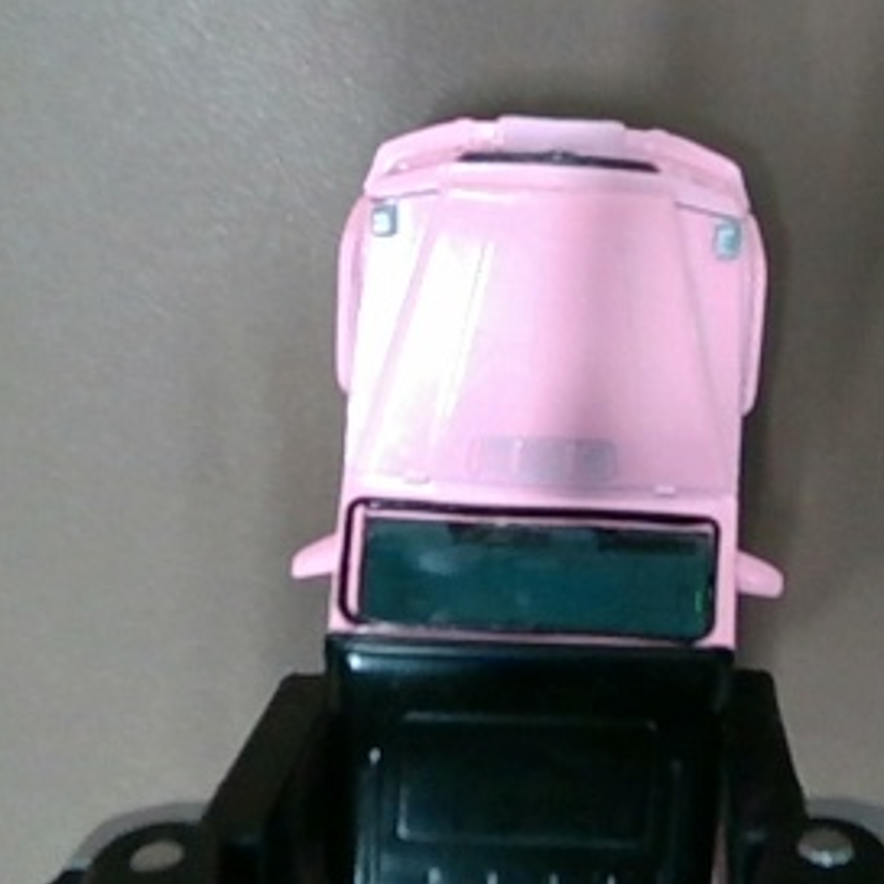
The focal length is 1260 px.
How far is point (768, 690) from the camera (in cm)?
15.4
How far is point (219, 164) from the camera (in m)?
0.170
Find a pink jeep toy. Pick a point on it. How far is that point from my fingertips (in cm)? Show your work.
Where the fingertips would meet: pixel (522, 737), depth ≈ 16.4 cm
Pink jeep toy: pixel (550, 281), depth ≈ 13.9 cm
Ahead = object depth − fingertip depth = 13.9 − 16.4 = -2.5 cm
Right of the fingertips ≈ 0.5 cm
Down from the fingertips ≈ -6.0 cm
Distance = √(ahead² + right² + down²) = √((-2.5)² + 0.5² + (-6.0)²) = 6.5 cm
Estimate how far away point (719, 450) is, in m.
0.143
